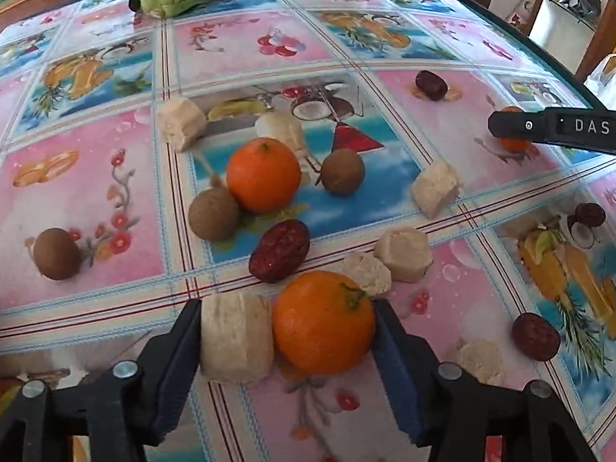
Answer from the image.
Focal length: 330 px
Tell me how wide the wrinkled dark red date @ (282, 248) is.
Answer: ~19 mm
How far off is the pale cut chunk @ (236, 345) from the wrinkled dark red date @ (282, 248)?
Answer: ~45 mm
In the real world, how long is the wrinkled dark red date @ (282, 248)?
Answer: ~29 mm
Between the wrinkled dark red date @ (282, 248) and the pale cut chunk @ (236, 345), which is further from where the shot was taken?
Answer: the wrinkled dark red date
